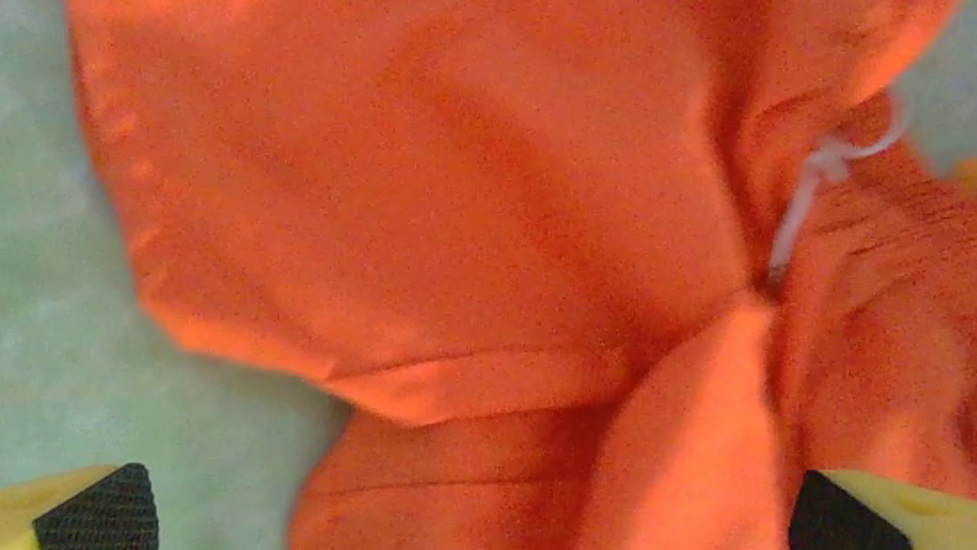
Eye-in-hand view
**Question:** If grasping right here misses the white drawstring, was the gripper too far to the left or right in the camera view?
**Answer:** Left.

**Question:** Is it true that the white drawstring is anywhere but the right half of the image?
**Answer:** No.

